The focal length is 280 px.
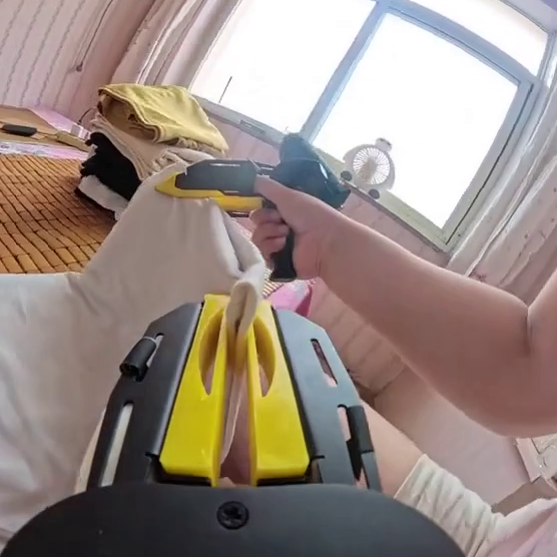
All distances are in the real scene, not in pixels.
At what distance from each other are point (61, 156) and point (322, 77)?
1.621 metres

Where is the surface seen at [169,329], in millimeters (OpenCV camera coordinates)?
(-38, 18, 93)

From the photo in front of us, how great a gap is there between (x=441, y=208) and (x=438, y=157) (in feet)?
1.028

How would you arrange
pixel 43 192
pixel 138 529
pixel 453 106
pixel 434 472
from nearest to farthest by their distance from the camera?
pixel 138 529 → pixel 434 472 → pixel 43 192 → pixel 453 106

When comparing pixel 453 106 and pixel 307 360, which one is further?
pixel 453 106

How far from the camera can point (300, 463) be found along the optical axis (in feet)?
0.196

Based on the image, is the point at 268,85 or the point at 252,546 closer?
the point at 252,546

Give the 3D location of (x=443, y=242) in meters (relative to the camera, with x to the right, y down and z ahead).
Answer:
(0.963, -0.213, 1.500)

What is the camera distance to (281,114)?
1743 mm

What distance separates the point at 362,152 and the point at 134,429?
1.694 m

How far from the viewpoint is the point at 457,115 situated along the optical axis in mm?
1413

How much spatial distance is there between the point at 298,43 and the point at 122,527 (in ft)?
7.556

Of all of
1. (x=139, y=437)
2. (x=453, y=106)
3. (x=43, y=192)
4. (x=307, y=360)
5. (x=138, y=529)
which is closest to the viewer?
(x=138, y=529)

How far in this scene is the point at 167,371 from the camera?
0.254 feet

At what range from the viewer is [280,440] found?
65 mm

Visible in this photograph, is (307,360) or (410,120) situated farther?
(410,120)

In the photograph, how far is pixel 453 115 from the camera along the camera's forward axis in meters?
1.420

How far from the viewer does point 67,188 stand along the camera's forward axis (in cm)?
60.8

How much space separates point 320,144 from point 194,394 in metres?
1.888

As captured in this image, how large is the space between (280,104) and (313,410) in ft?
6.745

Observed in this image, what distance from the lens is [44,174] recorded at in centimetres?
60.0

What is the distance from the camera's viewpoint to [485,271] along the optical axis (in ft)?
4.216

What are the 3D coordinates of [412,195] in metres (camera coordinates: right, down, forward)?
(0.826, -0.506, 1.603)
